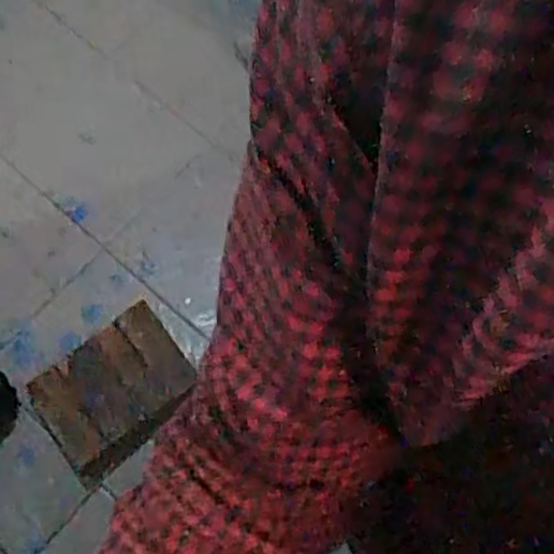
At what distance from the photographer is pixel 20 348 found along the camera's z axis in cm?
133.9

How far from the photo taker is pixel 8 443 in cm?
127.9

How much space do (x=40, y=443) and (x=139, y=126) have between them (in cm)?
58.6

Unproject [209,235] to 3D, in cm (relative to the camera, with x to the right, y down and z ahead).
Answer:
(-12.6, -7.8, 136.4)

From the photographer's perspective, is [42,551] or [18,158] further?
[18,158]

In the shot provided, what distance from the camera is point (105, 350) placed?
4.058 ft

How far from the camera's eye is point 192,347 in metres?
1.320

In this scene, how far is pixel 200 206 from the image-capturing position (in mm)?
1364

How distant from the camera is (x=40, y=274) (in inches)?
54.67

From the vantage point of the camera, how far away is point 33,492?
4.151 feet

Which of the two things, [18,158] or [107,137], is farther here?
[18,158]

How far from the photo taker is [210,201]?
136.5 cm

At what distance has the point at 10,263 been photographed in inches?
54.56

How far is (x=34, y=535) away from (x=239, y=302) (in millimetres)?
1103

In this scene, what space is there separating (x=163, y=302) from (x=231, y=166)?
0.287 metres

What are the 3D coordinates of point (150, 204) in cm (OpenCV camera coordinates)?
(-23.5, -13.5, 135.9)

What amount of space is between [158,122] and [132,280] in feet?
0.961

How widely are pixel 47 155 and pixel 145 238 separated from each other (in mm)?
274

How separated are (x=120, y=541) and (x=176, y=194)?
1073 millimetres

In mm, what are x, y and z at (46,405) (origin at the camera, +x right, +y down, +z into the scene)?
(-372, 205, 1201)
